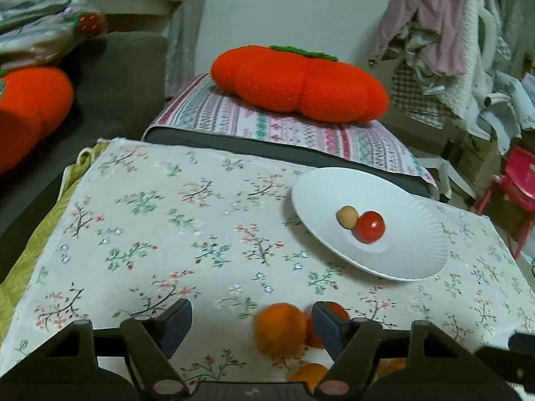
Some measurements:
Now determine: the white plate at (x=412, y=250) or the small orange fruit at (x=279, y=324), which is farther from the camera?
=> The white plate
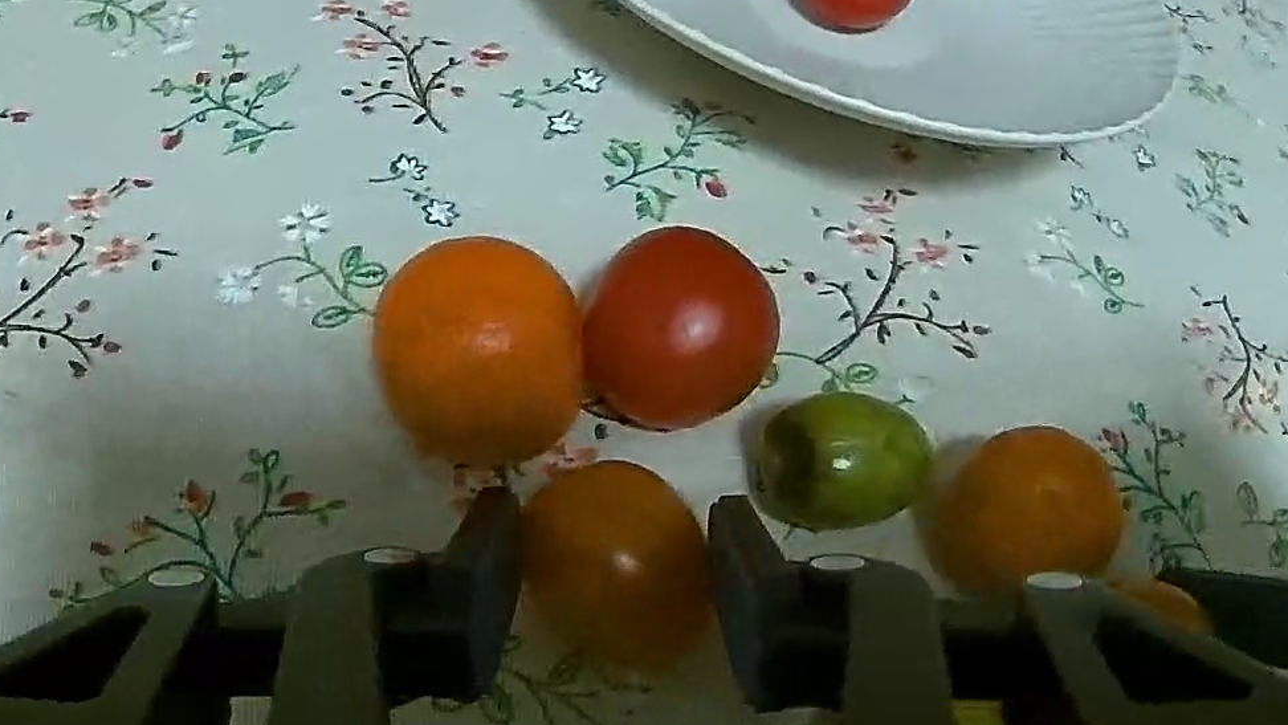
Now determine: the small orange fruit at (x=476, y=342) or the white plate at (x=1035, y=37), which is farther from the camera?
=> The white plate
